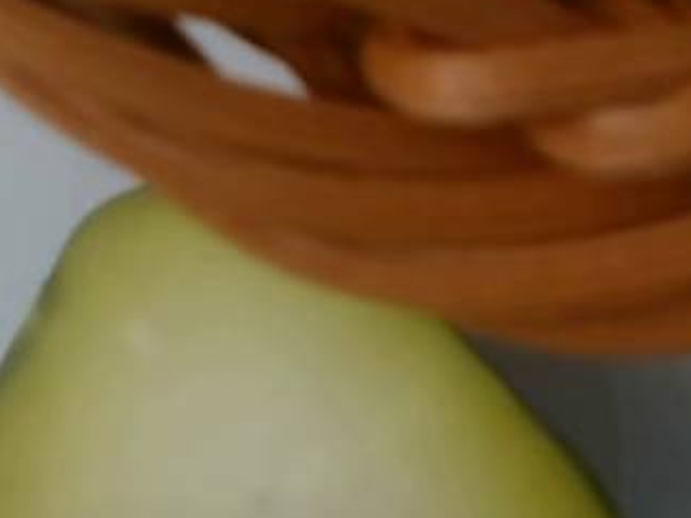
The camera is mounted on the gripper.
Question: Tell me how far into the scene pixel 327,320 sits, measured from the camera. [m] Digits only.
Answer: 0.097

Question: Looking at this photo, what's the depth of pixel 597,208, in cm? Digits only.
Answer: 5.5

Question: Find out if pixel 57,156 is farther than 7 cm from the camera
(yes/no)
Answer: Yes.

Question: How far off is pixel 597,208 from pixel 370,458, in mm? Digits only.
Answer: 44

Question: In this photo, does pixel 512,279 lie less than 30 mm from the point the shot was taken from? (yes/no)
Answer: No.

